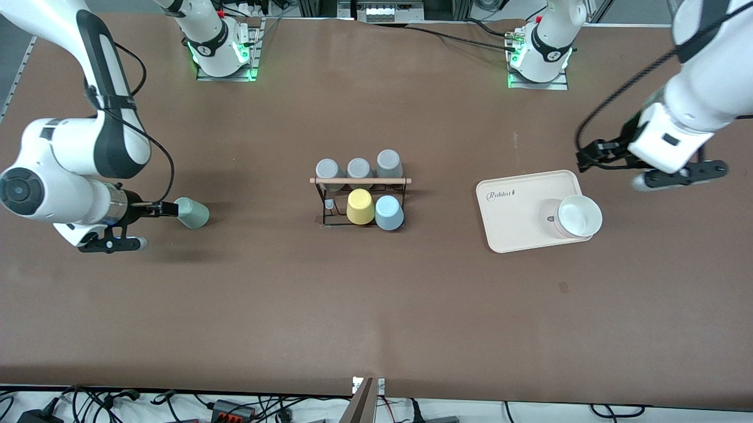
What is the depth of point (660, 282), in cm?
105.3
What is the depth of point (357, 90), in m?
1.238
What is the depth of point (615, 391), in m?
0.965
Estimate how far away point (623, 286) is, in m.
1.050
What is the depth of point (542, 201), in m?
1.124
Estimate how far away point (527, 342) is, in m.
0.999
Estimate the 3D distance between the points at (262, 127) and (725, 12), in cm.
108.7
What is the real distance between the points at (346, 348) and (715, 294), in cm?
100.9
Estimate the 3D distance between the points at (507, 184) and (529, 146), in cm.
15.2
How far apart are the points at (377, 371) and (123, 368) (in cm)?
65.0
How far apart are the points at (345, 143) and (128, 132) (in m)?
0.647
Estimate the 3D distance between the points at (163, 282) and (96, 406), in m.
0.319
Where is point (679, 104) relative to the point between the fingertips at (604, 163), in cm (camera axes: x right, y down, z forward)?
-4.4, -4.4, -23.2
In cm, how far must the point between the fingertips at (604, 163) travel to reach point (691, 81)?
26.6
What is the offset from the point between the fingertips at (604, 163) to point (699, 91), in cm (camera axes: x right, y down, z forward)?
-4.6, -4.9, -26.4
